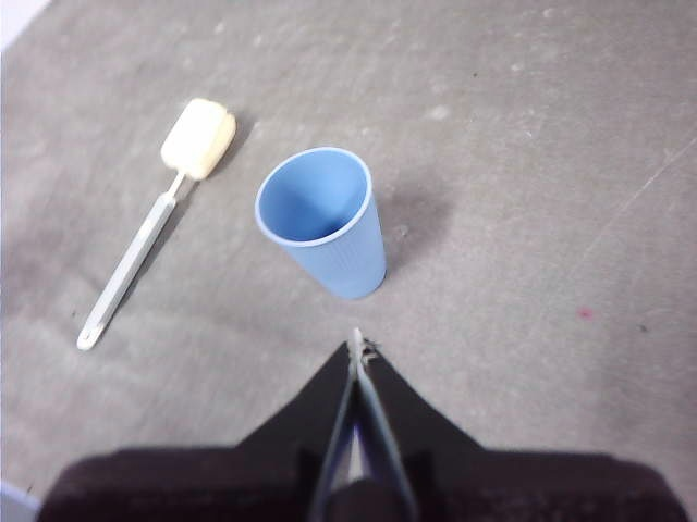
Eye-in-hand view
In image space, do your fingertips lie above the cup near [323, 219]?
no
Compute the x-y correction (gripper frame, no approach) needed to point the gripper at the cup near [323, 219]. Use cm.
left: 2.6 cm, down: 3.8 cm
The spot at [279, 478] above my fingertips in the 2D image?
no
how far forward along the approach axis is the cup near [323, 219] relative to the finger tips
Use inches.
10.1 in
